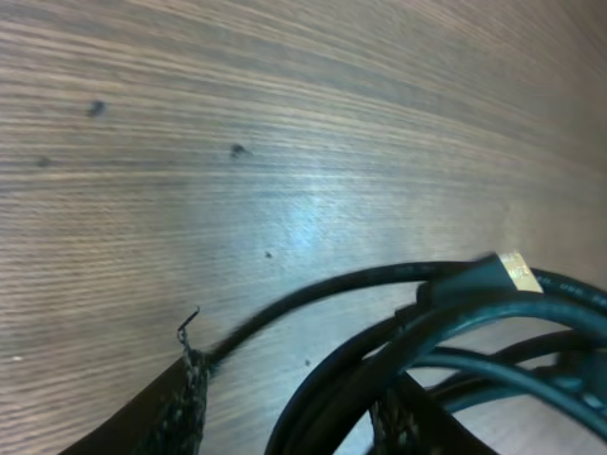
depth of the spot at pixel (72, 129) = 13.0cm
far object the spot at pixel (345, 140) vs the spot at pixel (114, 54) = The spot at pixel (345, 140)
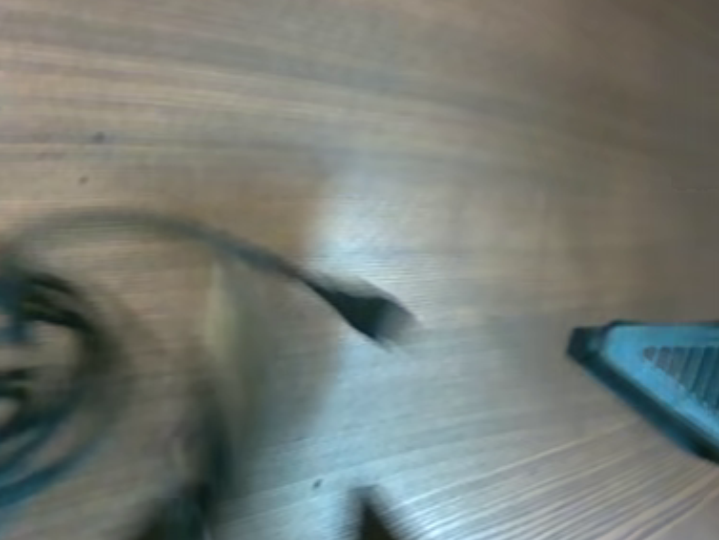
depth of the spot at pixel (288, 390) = 35.6cm
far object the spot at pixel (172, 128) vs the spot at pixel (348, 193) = The spot at pixel (348, 193)
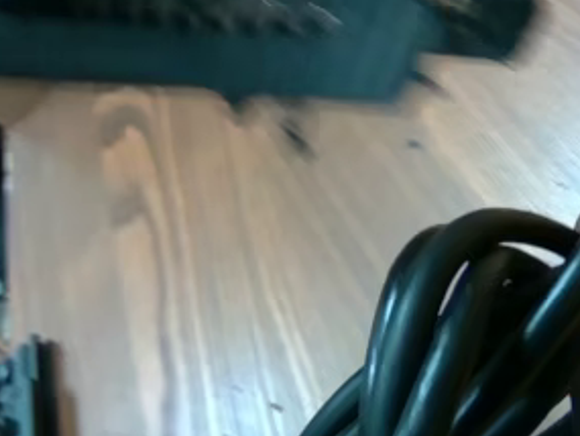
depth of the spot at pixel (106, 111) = 74.1cm
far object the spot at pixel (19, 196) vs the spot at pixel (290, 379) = The spot at pixel (19, 196)
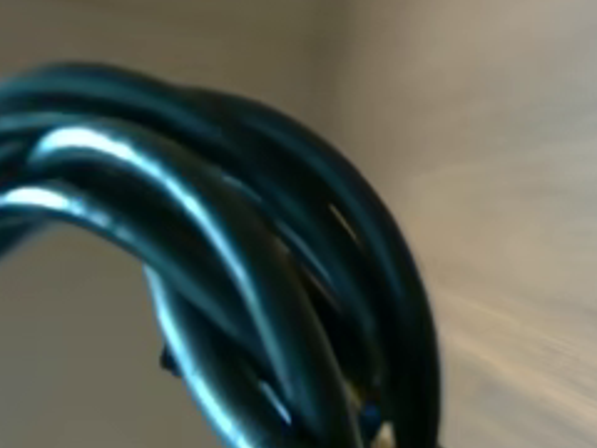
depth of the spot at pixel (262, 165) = 11.2cm
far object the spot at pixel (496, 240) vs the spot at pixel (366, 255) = The spot at pixel (496, 240)
